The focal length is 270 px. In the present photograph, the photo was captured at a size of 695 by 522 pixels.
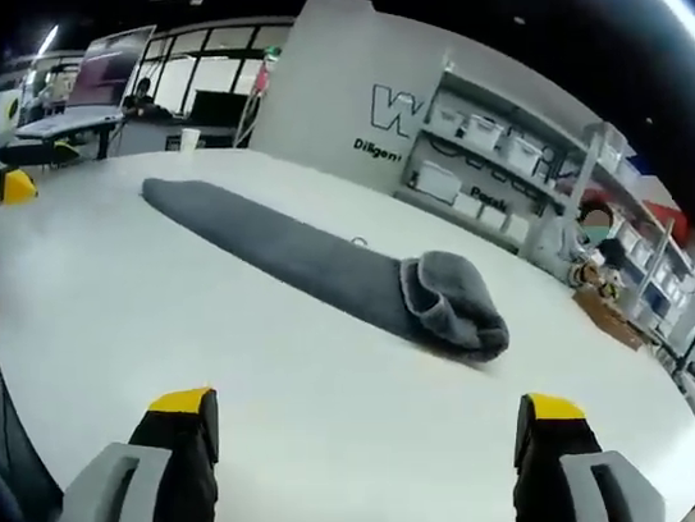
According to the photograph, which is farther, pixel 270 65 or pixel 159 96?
pixel 159 96

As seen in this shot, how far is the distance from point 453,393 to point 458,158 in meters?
2.695

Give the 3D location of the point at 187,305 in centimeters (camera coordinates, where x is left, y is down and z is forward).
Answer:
(14.2, 3.7, 20.8)

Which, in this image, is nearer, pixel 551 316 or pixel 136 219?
pixel 136 219

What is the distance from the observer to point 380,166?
2665mm

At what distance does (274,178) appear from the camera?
0.744m

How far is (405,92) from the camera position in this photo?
2.337 metres

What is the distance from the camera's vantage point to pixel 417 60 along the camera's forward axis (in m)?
2.175

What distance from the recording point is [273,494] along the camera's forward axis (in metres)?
0.101

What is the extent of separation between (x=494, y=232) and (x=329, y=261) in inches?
88.67

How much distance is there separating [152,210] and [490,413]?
509mm

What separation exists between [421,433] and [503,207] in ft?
9.368

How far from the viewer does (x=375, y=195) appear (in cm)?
102.0

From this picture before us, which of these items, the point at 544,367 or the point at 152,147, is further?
the point at 152,147

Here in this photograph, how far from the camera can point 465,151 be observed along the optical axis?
2383 millimetres

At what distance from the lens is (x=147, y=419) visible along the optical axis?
6.7cm

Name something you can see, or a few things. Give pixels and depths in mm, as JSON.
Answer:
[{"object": "flat strip", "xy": [270, 243], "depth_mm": 344}]

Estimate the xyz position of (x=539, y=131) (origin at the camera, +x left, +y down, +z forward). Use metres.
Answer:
(-1.815, -1.282, 1.898)
